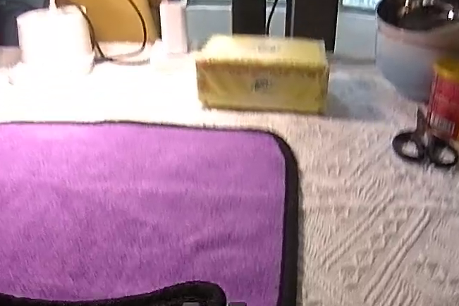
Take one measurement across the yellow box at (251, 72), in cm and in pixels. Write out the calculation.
Physical size: about 11.8 cm
Edges: (195, 70), (328, 77)
Size in the image = sqrt((328 - 195)^2 + (77 - 70)^2) = 133 px
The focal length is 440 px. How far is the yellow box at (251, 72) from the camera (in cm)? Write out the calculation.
Depth = focal length * physical size / size in the image = 440 * 11.8 / 133 = 39.0 cm
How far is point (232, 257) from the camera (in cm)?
23.5
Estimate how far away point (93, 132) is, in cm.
35.9
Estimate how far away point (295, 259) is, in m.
0.23
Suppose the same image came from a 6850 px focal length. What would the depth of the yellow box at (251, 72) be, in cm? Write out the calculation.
Depth = focal length * physical size / size in the image = 6850 * 11.8 / 133 = 607.7 cm
